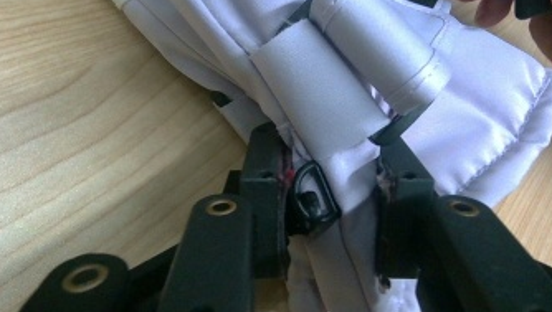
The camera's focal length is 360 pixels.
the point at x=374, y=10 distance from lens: 7.0 cm
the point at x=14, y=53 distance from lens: 10.4 cm
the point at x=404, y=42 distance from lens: 6.9 cm
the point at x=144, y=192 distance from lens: 10.5 cm
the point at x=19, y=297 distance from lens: 8.6 cm
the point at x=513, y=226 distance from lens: 16.3 cm
